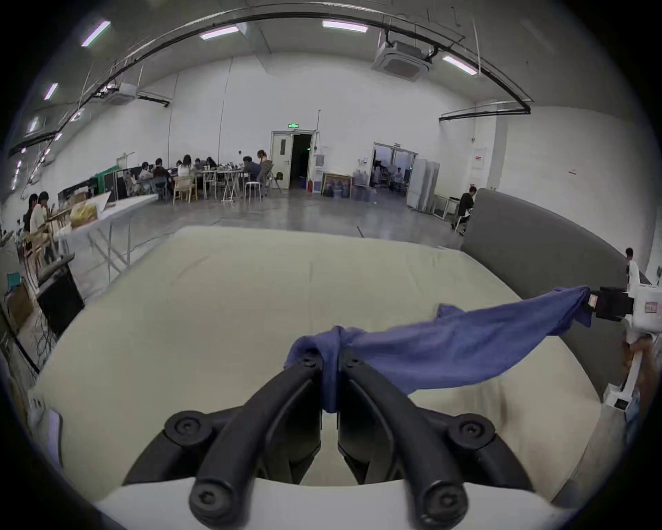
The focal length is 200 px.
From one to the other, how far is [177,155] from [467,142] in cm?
1185.9

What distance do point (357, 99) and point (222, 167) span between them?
5.071 metres

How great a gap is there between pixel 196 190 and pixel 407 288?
18.115 feet

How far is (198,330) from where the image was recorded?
407mm

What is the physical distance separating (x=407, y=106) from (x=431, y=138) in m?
1.534

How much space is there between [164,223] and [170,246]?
9.257 feet

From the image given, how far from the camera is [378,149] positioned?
6.627m

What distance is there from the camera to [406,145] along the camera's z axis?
6.086 metres

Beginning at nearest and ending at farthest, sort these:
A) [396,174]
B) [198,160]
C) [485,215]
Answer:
[485,215], [198,160], [396,174]

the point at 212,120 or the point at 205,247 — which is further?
the point at 212,120

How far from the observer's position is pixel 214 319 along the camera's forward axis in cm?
45.0

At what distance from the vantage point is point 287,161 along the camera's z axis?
6.150 meters

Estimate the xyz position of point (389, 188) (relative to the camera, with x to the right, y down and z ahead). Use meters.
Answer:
(2.488, -3.315, 7.785)

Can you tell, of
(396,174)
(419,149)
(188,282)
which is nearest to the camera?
(188,282)

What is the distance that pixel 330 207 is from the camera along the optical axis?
15.481ft

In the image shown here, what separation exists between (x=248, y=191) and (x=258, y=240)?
4544 mm

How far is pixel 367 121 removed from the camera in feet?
18.445

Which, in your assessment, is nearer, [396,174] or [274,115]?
[274,115]

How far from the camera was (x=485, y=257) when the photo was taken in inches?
41.04

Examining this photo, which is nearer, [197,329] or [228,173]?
[197,329]

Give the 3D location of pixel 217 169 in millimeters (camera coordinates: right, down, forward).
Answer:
(-2848, -2413, 3991)

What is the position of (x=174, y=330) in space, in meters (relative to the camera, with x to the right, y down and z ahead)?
(-0.403, 0.165, 0.383)

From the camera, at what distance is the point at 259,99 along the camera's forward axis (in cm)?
486.0
